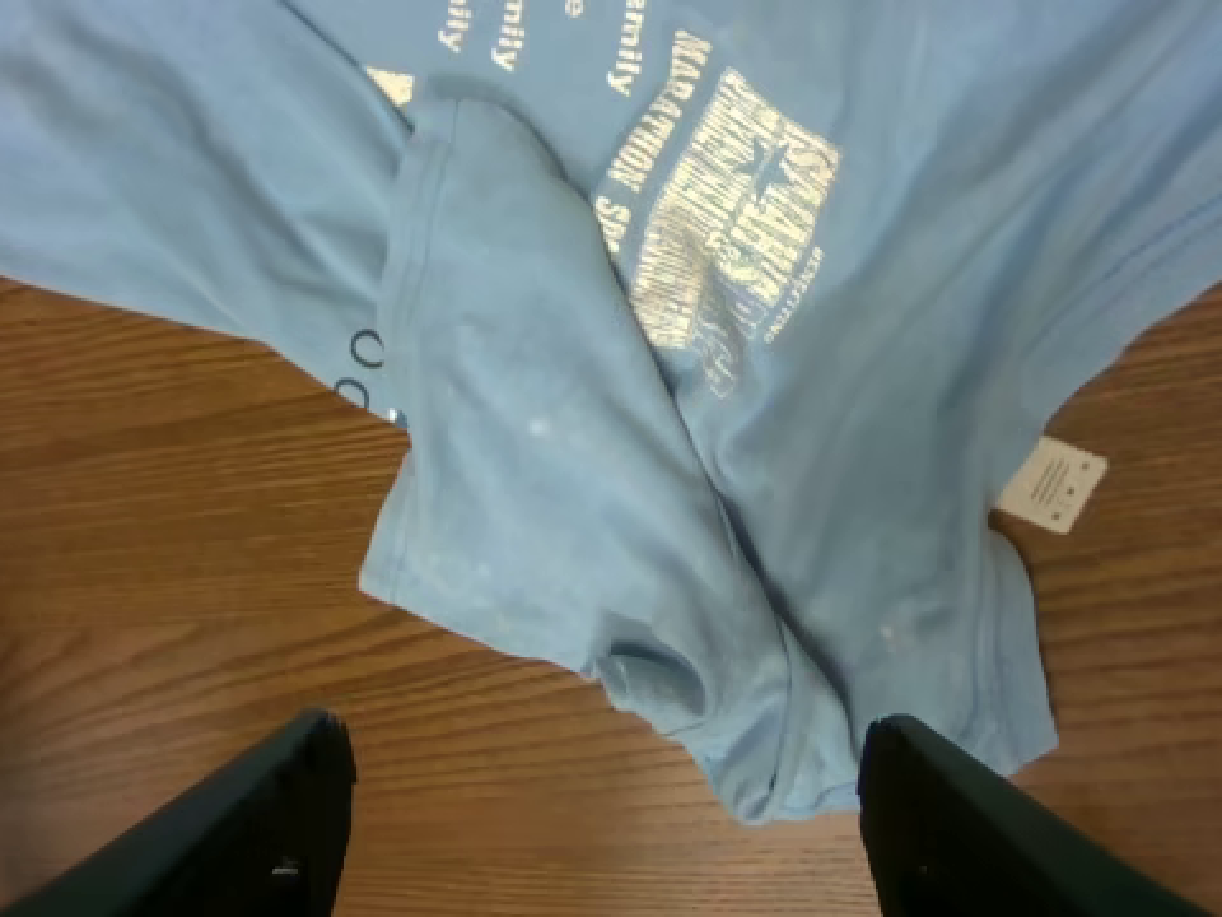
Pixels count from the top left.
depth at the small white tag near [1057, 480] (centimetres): 25.3
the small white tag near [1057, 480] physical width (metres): 0.022
